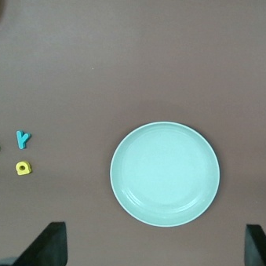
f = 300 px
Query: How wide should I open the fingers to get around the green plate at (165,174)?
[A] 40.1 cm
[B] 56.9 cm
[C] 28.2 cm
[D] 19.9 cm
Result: [D] 19.9 cm
